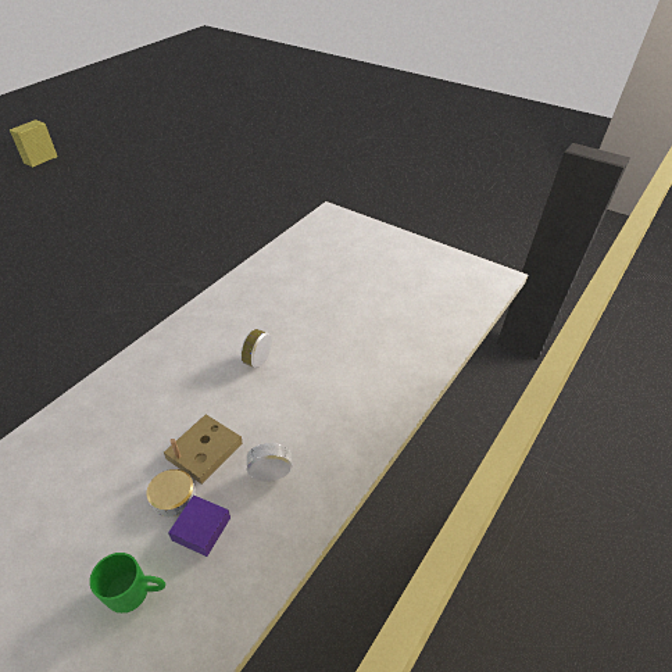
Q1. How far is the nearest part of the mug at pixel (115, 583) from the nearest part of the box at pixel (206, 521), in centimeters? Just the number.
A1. 7.0

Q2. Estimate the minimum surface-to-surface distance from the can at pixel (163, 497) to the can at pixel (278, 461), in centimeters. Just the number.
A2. 10.1

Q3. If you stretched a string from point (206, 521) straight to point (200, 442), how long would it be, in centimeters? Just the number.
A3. 17.9

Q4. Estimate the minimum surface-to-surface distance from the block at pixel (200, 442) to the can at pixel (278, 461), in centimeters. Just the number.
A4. 5.4

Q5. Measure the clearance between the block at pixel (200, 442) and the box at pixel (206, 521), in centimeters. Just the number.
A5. 4.1

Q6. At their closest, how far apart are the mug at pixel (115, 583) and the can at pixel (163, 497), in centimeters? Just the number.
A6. 10.4

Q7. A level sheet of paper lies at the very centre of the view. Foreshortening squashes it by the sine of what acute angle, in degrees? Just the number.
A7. 43

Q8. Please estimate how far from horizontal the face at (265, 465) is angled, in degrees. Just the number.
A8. 89

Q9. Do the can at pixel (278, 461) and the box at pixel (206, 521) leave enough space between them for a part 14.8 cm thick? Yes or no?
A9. No.

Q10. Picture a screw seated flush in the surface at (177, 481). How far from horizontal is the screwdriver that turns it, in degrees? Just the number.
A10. 90

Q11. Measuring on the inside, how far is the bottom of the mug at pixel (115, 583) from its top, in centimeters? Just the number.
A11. 6.7

